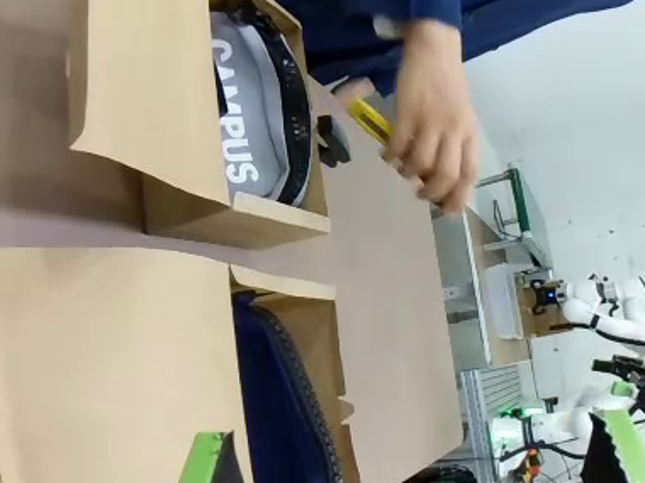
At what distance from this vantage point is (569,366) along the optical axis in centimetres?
312.4

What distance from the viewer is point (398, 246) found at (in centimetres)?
106.2

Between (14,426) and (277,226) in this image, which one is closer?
(14,426)

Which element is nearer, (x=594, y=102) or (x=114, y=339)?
(x=114, y=339)

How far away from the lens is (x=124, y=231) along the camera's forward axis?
1.549 ft

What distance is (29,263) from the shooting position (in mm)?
309

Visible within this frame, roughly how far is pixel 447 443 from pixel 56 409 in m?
0.93

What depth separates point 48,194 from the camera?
1.338 feet

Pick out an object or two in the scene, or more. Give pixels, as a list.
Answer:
- yellow-black knife [369,121]

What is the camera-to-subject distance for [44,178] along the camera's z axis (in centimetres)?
40.7

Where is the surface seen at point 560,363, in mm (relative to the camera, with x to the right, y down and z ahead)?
(1300, 664, 3146)

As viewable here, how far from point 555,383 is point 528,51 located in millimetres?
1783

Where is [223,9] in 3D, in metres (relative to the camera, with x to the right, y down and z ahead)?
(-0.105, -0.238, 0.598)

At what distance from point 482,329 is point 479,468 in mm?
521

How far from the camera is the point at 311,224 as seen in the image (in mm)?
571

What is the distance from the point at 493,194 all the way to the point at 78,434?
232.1 centimetres

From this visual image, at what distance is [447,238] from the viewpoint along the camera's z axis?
2.38 meters

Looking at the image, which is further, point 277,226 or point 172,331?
point 277,226
